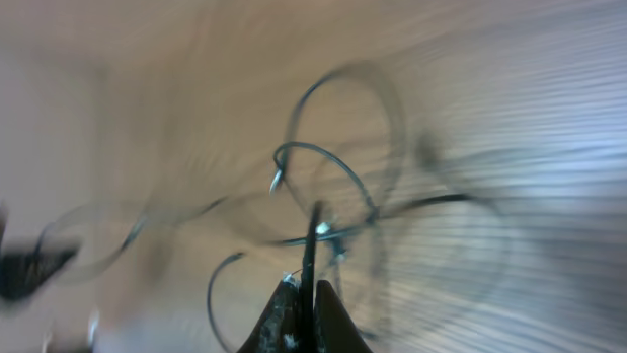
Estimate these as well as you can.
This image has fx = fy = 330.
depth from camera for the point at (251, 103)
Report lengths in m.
Approx. 0.452 m.
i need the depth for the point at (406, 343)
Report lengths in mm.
Approx. 293 mm.
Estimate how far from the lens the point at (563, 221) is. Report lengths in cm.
Approx. 22.0 cm.
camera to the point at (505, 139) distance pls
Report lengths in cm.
Approx. 24.4 cm.
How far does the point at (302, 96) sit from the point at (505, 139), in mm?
Approx. 222 mm.
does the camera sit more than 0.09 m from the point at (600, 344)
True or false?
True.
